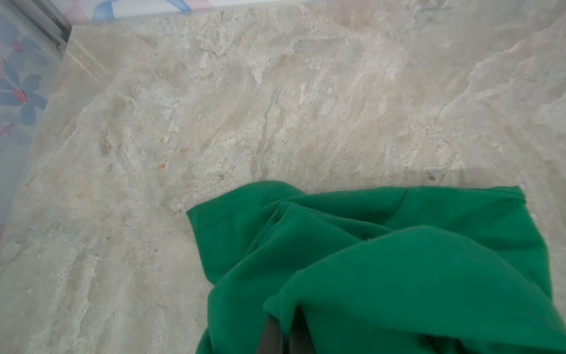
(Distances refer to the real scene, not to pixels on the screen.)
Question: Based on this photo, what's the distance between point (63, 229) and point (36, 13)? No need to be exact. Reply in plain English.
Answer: The straight-line distance between point (63, 229) and point (36, 13) is 0.28 m.

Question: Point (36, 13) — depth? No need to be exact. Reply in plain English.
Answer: The depth at point (36, 13) is 0.32 m.

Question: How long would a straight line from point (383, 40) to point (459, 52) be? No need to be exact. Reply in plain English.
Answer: The distance from point (383, 40) to point (459, 52) is 0.08 m.

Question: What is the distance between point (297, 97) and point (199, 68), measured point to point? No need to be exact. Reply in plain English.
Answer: Straight-line distance, point (297, 97) to point (199, 68): 0.12 m.

